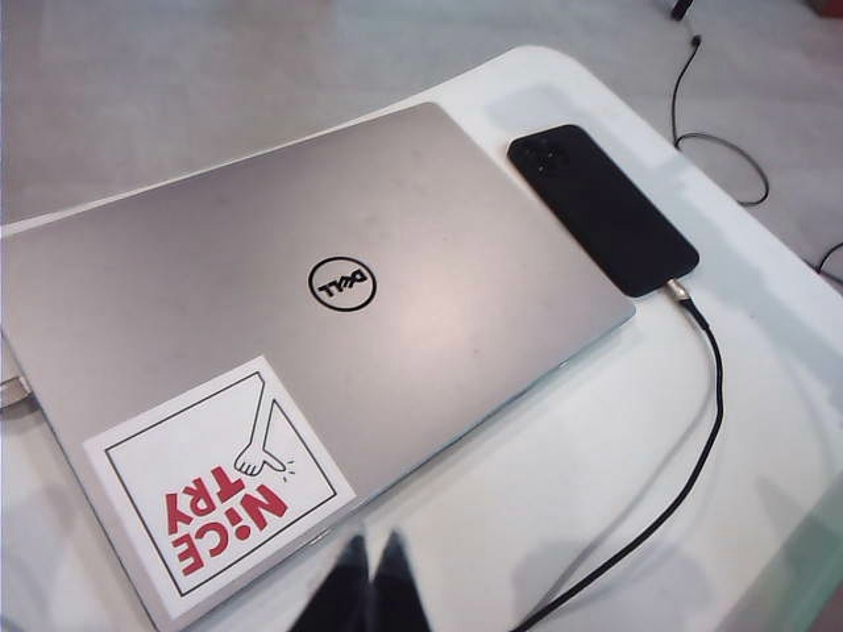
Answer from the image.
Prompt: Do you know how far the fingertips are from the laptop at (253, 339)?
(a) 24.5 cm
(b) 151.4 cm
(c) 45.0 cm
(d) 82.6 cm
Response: a

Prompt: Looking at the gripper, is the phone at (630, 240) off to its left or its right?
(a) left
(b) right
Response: b

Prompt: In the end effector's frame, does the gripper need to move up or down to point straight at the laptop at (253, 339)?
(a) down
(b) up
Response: a

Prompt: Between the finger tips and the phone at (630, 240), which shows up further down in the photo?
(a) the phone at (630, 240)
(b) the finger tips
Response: b

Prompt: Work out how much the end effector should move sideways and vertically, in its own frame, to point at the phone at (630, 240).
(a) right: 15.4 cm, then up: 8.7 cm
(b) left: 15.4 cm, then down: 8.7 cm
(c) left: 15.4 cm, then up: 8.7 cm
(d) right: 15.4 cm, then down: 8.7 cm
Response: d

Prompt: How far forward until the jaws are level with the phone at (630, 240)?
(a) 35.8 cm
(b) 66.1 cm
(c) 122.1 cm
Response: a

